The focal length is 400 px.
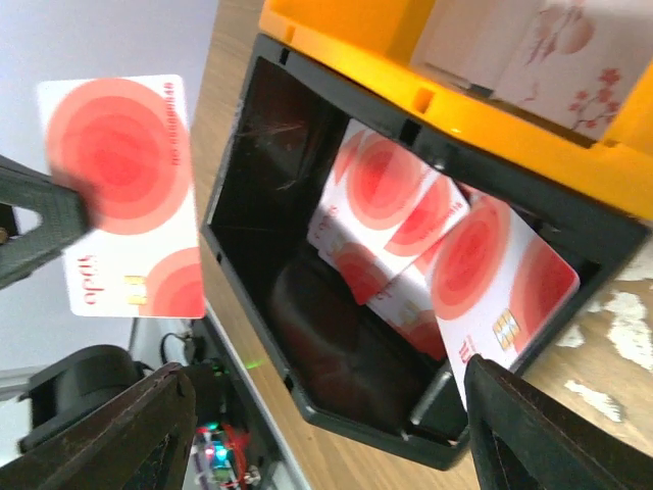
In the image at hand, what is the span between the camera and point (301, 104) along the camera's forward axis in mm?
225

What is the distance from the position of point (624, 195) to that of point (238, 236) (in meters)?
0.191

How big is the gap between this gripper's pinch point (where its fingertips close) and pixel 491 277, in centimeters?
7.3

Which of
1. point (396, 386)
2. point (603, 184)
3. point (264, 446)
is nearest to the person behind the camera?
point (603, 184)

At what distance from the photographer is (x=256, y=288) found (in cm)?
20.7

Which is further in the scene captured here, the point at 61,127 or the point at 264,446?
the point at 264,446

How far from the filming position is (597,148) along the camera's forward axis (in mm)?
105

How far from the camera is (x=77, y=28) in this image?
0.424 meters

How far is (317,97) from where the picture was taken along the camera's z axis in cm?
22.8

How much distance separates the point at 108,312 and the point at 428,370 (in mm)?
147

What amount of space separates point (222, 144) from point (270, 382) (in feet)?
0.809

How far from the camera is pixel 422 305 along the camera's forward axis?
0.656 ft

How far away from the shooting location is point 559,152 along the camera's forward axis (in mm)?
106

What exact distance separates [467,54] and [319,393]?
0.167 metres

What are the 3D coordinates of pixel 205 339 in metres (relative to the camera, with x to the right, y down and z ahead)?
(-0.129, 0.098, 0.420)

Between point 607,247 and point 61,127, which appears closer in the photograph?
point 607,247

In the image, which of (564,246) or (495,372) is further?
(564,246)

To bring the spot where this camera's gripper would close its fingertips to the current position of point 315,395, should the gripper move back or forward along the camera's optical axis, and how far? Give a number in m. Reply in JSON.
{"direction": "forward", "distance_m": 0.066}

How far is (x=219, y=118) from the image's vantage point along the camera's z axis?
428mm

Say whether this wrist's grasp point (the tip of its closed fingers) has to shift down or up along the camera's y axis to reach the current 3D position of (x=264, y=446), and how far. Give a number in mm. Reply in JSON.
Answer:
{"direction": "down", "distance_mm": 128}

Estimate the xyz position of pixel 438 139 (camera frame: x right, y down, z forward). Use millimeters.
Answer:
(31, -31, 114)

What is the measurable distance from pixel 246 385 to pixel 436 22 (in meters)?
0.318

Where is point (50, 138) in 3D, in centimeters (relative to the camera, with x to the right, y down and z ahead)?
(-9.5, -3.7, 13.5)

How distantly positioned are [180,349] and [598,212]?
45.8 centimetres

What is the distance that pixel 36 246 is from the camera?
0.139m

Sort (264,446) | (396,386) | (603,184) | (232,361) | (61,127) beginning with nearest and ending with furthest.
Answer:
(603,184) < (61,127) < (396,386) < (264,446) < (232,361)

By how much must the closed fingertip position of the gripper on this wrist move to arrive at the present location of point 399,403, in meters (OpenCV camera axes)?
(0.031, 0.036, 0.080)
